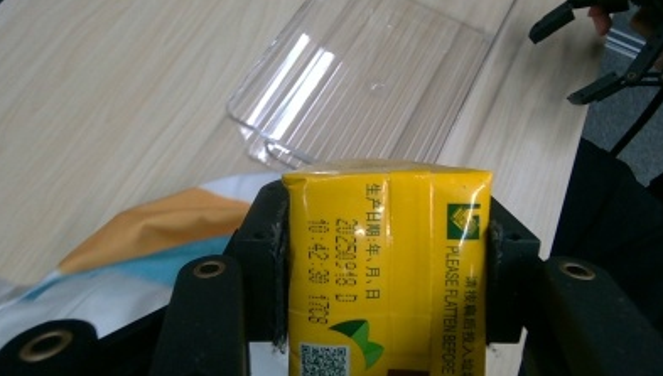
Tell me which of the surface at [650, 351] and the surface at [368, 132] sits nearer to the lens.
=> The surface at [650, 351]
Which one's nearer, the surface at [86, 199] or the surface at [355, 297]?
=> The surface at [355, 297]
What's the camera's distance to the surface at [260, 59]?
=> Approximately 0.374m
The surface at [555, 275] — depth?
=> Approximately 0.067m
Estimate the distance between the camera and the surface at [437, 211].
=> Approximately 0.074m
